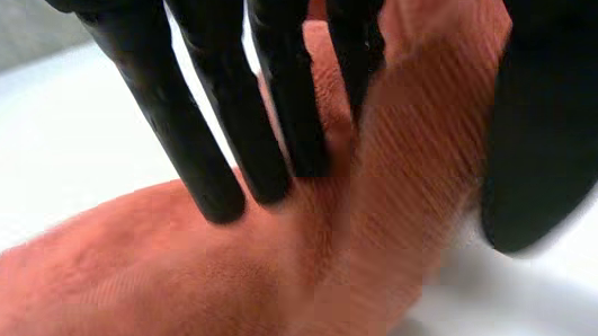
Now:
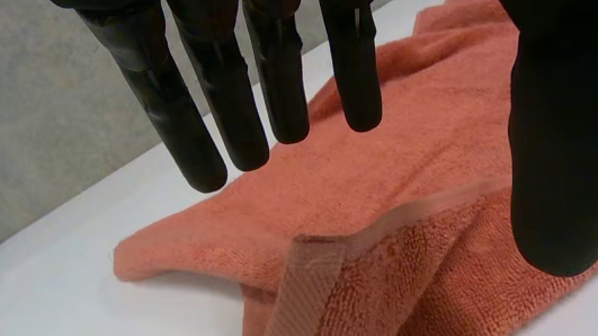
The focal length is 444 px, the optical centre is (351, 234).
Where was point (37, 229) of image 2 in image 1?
out of view
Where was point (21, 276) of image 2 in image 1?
out of view
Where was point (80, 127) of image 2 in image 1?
out of view
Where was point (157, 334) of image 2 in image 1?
out of view
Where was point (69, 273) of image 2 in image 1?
out of view
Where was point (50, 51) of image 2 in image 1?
out of view
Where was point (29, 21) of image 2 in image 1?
out of view
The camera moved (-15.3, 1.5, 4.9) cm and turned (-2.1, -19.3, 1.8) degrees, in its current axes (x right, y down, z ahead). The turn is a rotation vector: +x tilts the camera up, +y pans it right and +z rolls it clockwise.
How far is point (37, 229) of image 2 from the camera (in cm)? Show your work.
In image 1: out of view, so can't triangulate
Depth ≈ 62.1 cm
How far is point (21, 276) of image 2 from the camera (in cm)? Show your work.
In image 1: out of view, so can't triangulate
Depth ≈ 50.6 cm
